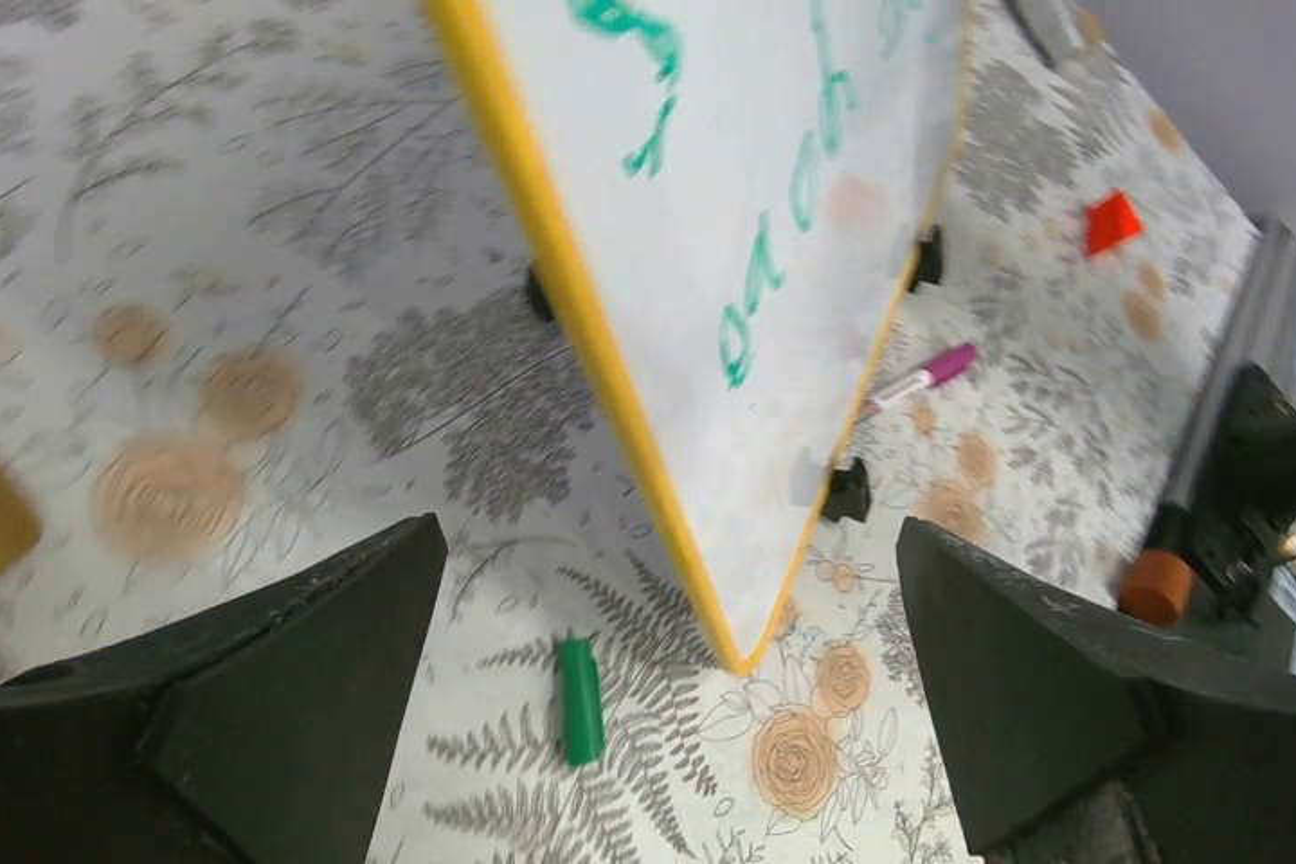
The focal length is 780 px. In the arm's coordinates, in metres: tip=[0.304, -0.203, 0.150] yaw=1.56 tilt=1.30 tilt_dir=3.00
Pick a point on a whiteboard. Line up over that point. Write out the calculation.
Whiteboard: at (722, 135)
Going straight down, the gripper lands at: (494, 635)
Gap right in the picture ≈ 0.004 m
Gap up in the picture ≈ 0.086 m
Picture right, in the arm's axes = (cos(yaw), sin(yaw)) = (cos(1.56), sin(1.56)) = (0.011, 1.000)
Picture up, in the arm's axes = (-sin(yaw), cos(yaw)) = (-1.000, 0.011)
Move = gap right · picture right + gap up · picture up = 0.004 · (0.011, 1.000) + 0.086 · (-1.000, 0.011) = (-0.086, 0.005) m
New position = tip + move = (0.304, -0.203) + (-0.086, 0.005) = (0.218, -0.198) m
Length of the move = √((-0.086)² + 0.005²) = 0.086 m
Lined up before moving (within 0.02 m)? 0.086 ≥ 0.02, so no
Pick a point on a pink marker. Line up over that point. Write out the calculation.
Pink marker: at (945, 368)
Going straight down, the gripper lands at: (494, 635)
Gap right in the picture ≈ 0.219 m
Gap up in the picture ≈ 0.149 m
Picture right, in the arm's axes = (cos(yaw), sin(yaw)) = (cos(1.56), sin(1.56)) = (0.011, 1.000)
Picture up, in the arm's axes = (-sin(yaw), cos(yaw)) = (-1.000, 0.011)
Move = gap right · picture right + gap up · picture up = 0.219 · (0.011, 1.000) + 0.149 · (-1.000, 0.011) = (-0.147, 0.221) m
New position = tip + move = (0.304, -0.203) + (-0.147, 0.221) = (0.157, 0.018) m
Length of the move = √((-0.147)² + 0.221²) = 0.265 m
Lined up before moving (within 0.02 m)? 0.265 ≥ 0.02, so no
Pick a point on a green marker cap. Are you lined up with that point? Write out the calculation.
Green marker cap: at (575, 648)
Going straight down, the gripper lands at: (494, 635)
Gap right in the picture ≈ 0.026 m
Gap up in the picture ≈ -0.004 m
Picture right, in the arm's axes = (cos(yaw), sin(yaw)) = (cos(1.56), sin(1.56)) = (0.011, 1.000)
Picture up, in the arm's axes = (-sin(yaw), cos(yaw)) = (-1.000, 0.011)
Move = gap right · picture right + gap up · picture up = 0.026 · (0.011, 1.000) + (-0.004) · (-1.000, 0.011) = (0.004, 0.026) m
New position = tip + move = (0.304, -0.203) + (0.004, 0.026) = (0.308, -0.177) m
Length of the move = √(0.004² + 0.026²) = 0.026 m
Lined up (within 0.02 m)? 0.026 ≥ 0.02, so no
